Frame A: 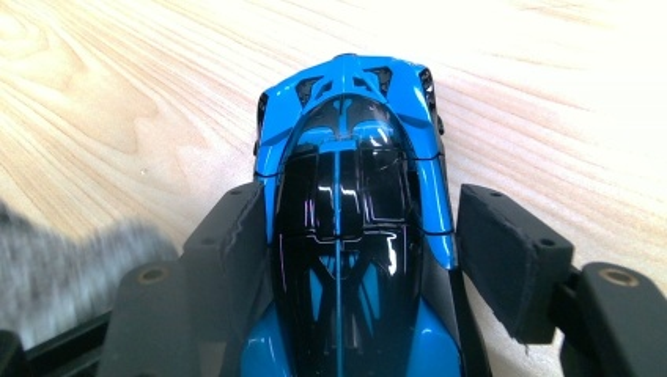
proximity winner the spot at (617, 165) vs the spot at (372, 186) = the spot at (372, 186)
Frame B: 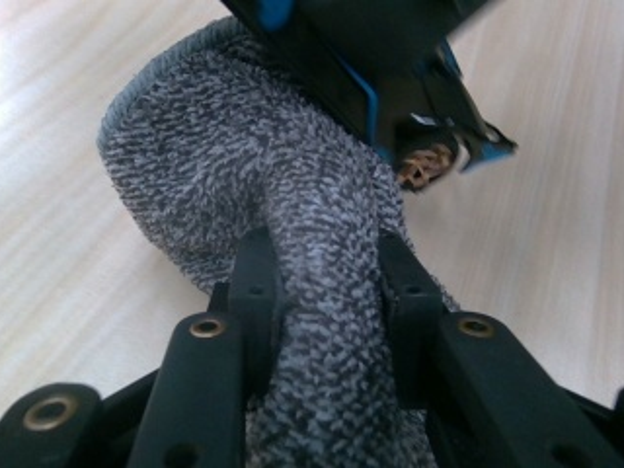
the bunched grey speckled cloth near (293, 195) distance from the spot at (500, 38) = 9.8 in
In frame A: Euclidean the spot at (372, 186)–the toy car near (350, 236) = 0.5 in
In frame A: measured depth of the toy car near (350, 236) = 3.1 in
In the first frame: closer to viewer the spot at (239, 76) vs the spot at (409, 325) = the spot at (409, 325)
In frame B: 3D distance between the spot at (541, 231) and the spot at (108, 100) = 8.0 in
